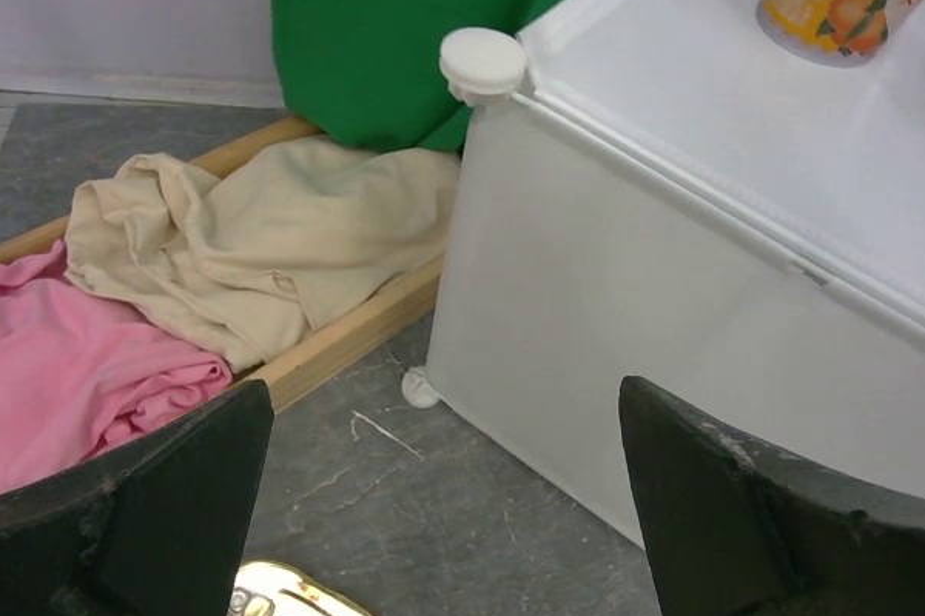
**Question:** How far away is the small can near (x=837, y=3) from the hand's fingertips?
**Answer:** About 27.5 centimetres from the small can near (x=837, y=3).

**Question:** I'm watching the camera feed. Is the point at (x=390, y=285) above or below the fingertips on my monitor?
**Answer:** The point at (x=390, y=285) appears above the fingertips in the photo.

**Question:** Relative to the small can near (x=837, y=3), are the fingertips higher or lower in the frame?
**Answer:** The fingertips are lower in the frame.

